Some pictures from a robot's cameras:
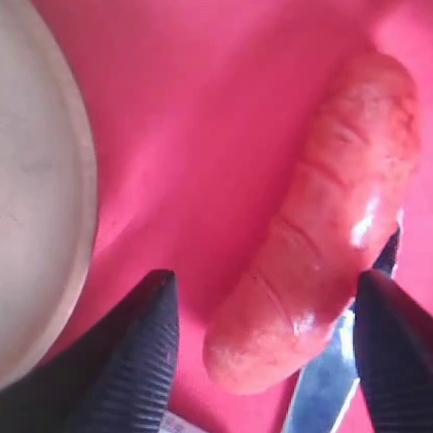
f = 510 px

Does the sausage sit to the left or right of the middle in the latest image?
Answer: right
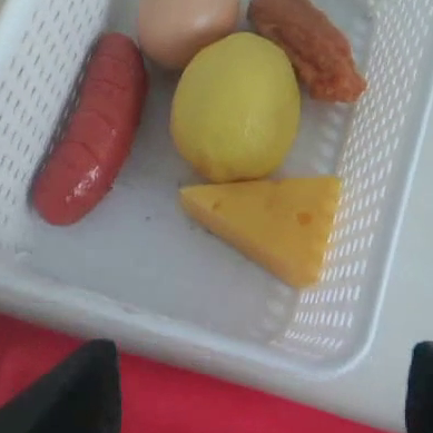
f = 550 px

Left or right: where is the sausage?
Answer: left
